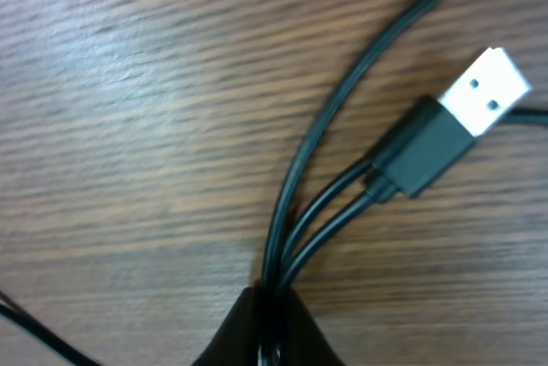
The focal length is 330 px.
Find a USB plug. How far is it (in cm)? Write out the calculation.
Location: (437, 131)
Edges: (418, 101), (465, 151)
Size in the image = √((465 - 418)² + (151 - 101)²) = 69 px
Actual size ≈ 1.5 cm
Depth = focal length · actual size / size in the image = 330 · 1.5 / 69 = 7.2 cm
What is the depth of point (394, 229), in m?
0.084
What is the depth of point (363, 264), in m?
0.088
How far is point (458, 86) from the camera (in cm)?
7.0
